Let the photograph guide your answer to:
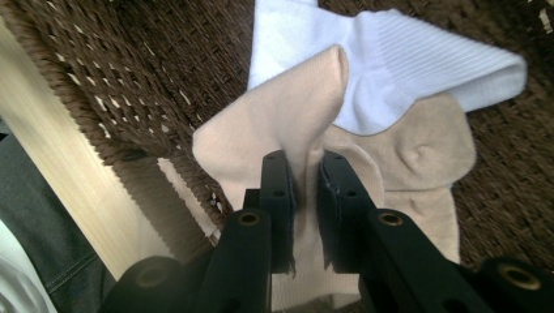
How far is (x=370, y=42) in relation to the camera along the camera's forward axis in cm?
20.0

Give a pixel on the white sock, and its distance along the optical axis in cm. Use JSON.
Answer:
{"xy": [417, 72], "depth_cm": 19.2}

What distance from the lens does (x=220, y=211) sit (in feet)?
0.62

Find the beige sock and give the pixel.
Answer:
(288, 123)

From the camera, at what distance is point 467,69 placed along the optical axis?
182 mm

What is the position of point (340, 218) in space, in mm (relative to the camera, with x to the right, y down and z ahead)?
(17, 17, 77)

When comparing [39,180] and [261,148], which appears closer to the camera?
[261,148]

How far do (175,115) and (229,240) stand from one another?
0.16m

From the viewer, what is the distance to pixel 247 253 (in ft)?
0.20

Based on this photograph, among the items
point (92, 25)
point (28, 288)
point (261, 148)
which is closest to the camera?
point (261, 148)

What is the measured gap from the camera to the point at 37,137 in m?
0.27

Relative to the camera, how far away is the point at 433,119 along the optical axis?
0.611 ft

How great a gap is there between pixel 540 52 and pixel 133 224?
0.35 meters

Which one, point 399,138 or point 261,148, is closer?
point 261,148

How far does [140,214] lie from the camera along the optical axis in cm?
26.2

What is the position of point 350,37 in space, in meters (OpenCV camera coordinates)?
(0.055, -0.089, 0.211)

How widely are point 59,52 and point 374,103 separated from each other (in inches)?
7.50

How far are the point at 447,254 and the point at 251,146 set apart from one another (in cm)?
15.3

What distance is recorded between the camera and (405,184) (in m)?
0.19
